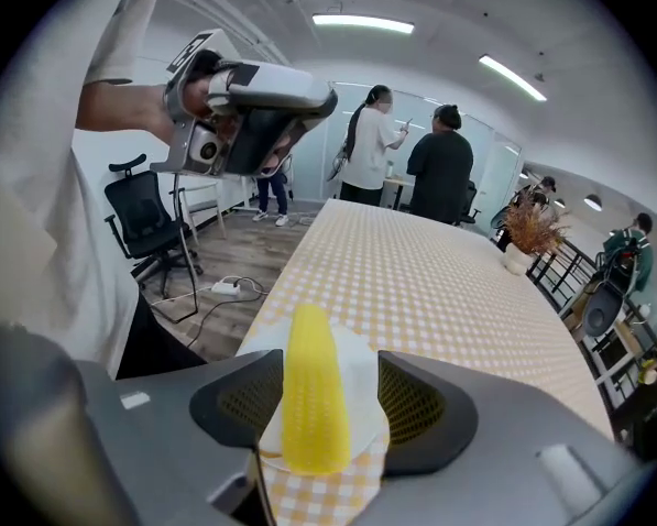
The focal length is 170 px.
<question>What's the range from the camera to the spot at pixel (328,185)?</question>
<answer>3031 mm</answer>
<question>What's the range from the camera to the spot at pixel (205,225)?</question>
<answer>2005 mm</answer>
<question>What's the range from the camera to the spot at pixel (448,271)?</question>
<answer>338 mm</answer>
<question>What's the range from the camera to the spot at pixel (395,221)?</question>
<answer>552 mm</answer>
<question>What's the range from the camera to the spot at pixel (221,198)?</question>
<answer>2194 mm</answer>
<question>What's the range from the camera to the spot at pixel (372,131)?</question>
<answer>1049 mm</answer>
